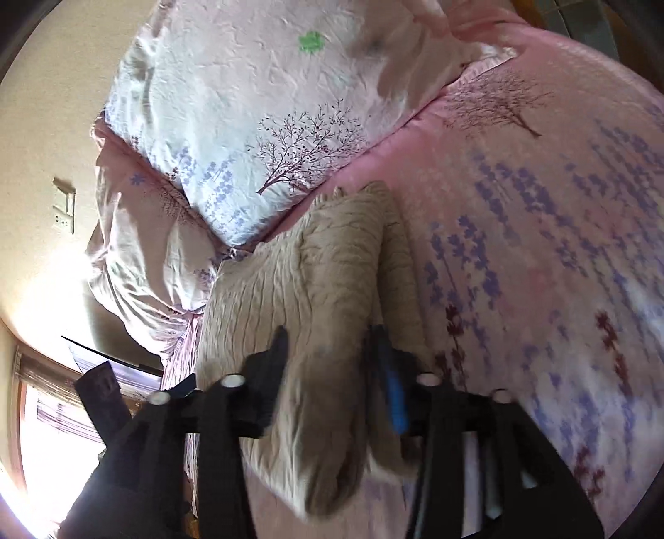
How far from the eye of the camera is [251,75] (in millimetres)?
176

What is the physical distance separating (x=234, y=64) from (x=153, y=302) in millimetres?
433

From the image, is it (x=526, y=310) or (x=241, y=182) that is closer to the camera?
(x=526, y=310)

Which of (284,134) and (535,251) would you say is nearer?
(535,251)

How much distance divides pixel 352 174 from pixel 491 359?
21.9cm

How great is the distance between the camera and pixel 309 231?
0.18 meters

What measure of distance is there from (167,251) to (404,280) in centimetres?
37.5

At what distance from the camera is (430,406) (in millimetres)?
66

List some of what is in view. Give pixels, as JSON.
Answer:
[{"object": "wall switch", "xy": [64, 210]}]

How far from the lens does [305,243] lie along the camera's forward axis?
0.18 metres

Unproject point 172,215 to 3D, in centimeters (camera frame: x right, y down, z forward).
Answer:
(-24.8, -8.6, 33.4)

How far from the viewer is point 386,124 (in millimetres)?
215

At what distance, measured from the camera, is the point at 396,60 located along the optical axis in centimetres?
17.0

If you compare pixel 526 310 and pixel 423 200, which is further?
pixel 423 200

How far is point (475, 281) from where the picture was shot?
0.418 ft

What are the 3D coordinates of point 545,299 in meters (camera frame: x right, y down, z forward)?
(0.108, 0.015, 0.094)

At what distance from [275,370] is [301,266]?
8.5 centimetres

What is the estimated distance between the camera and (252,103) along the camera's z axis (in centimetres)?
19.6
